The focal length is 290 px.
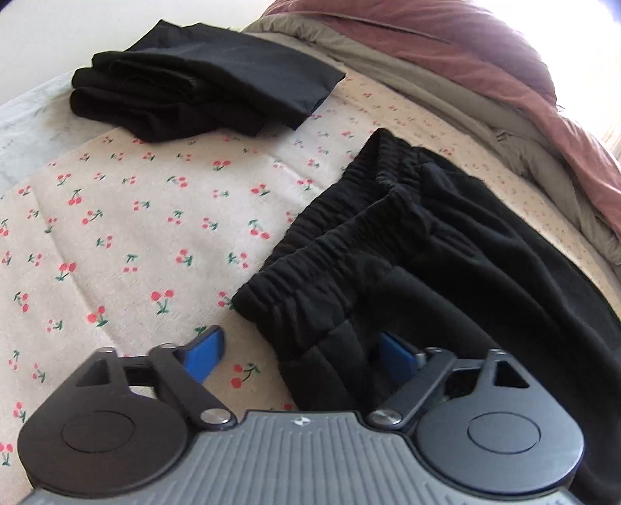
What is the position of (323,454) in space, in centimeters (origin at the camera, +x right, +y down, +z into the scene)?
(0.4, 3.8, 4.9)

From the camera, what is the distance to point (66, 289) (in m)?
0.148

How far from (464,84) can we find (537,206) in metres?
0.278

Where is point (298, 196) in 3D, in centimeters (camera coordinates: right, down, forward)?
(-0.3, -5.9, 24.2)

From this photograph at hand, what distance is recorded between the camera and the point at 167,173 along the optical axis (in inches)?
8.75

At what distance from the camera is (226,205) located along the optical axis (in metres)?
0.218

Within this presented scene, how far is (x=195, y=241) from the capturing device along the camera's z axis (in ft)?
0.636

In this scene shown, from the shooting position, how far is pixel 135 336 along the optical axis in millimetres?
150

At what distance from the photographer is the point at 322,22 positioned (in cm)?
51.5

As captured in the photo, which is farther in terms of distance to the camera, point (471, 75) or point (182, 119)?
point (471, 75)

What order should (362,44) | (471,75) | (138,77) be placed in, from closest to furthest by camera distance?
(138,77)
(471,75)
(362,44)

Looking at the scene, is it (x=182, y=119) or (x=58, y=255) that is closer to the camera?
(x=58, y=255)

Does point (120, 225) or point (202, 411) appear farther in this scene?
point (120, 225)

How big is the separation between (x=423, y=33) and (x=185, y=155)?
0.576 meters

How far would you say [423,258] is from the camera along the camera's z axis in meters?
0.175

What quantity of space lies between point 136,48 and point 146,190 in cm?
32.2

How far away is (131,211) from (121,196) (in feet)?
0.071

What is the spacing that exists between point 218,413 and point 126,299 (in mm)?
135

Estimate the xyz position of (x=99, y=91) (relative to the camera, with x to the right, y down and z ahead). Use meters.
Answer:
(-0.234, -0.201, 0.226)

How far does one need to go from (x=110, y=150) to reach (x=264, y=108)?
159 mm

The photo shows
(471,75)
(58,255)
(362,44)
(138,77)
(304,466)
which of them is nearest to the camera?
(304,466)

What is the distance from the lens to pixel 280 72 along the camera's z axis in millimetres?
294

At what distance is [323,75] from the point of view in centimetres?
32.8
